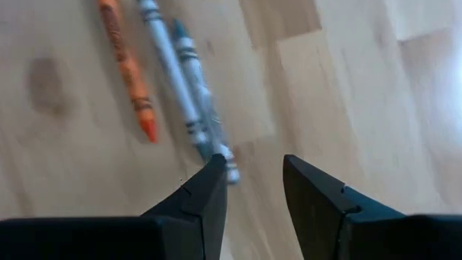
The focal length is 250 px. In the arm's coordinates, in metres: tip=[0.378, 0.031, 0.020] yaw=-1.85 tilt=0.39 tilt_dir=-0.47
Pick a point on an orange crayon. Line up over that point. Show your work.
Orange crayon: pixel (125, 60)
Spot straight below the gripper: (249, 156)
Error right in the picture ≈ -0.065 m
Error up in the picture ≈ 0.050 m
Picture right, in the arm's axes = (cos(yaw), sin(yaw)) = (cos(-1.85), sin(-1.85)) = (-0.276, -0.961)
Picture up, in the arm's axes = (-sin(yaw), cos(yaw)) = (0.961, -0.276)
Move = error right × picture right + error up × picture up = -0.065 × (-0.276, -0.961) + 0.050 × (0.961, -0.276) = (0.066, 0.049) m
Target = tip + move = (0.378, 0.031) + (0.066, 0.049) = (0.444, 0.080) m
Distance to move = √(0.066² + 0.049²) = 0.082 m
Lined up to begin with (within 0.02 m)? 0.082 ≥ 0.02, so no
